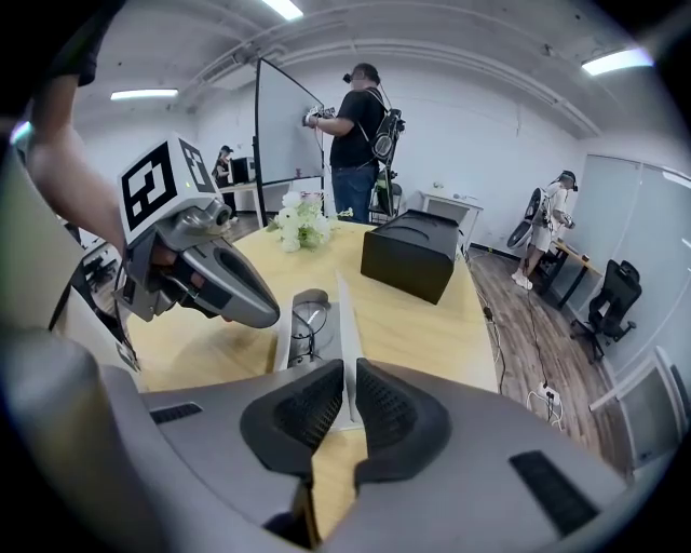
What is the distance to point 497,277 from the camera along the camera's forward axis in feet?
6.043

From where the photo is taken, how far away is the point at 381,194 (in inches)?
50.92

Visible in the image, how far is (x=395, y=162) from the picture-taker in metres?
2.222

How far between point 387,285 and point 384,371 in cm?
20.2

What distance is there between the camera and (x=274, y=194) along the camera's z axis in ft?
9.817

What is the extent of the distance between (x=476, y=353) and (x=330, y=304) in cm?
21.5

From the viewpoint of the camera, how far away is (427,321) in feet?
0.718

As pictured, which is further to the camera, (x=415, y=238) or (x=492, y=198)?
(x=492, y=198)

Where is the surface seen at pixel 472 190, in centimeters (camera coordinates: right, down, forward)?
(199.0, -142.7, 209.9)

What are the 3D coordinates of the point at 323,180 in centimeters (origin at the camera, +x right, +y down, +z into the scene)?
(-34.2, -127.7, 194.0)

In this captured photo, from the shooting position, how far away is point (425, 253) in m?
0.217

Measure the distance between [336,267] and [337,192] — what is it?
1209 millimetres

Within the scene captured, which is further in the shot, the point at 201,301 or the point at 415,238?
the point at 415,238

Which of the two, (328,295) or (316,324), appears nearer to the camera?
(316,324)

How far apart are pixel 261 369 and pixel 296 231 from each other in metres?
0.290

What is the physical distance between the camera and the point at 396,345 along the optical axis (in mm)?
189

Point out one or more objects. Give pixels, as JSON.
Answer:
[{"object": "raised lid", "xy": [342, 313]}, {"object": "glasses", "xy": [303, 324]}]

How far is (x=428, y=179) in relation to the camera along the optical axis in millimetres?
2234
